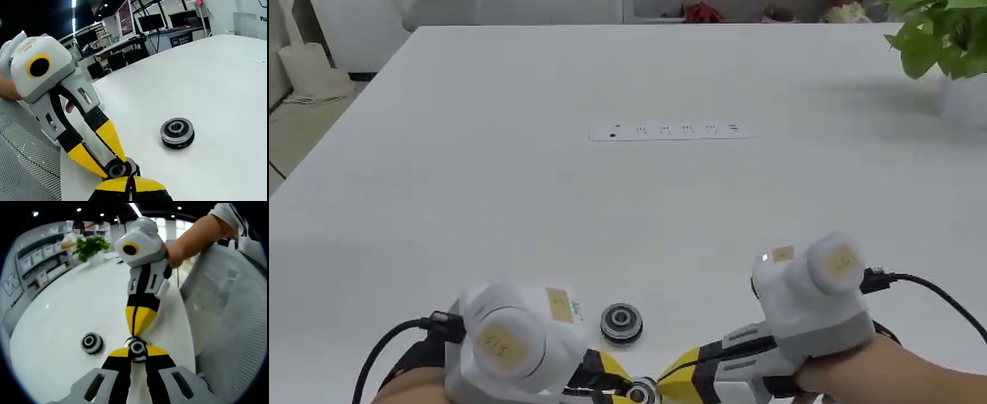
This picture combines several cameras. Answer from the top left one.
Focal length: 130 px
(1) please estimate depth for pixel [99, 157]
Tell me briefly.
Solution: From where the picture was taken, pixel [99, 157] is about 17.6 cm away.
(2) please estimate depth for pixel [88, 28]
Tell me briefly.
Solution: From where the picture was taken, pixel [88, 28] is about 432.8 cm away.
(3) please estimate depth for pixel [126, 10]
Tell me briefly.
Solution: From where the picture was taken, pixel [126, 10] is about 65.7 cm away.
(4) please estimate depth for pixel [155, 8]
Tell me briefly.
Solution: From where the picture was taken, pixel [155, 8] is about 359.2 cm away.
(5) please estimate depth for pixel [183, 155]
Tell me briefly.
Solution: From where the picture was taken, pixel [183, 155] is about 13.5 cm away.
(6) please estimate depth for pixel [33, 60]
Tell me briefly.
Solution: From where the picture was taken, pixel [33, 60] is about 9.3 cm away.
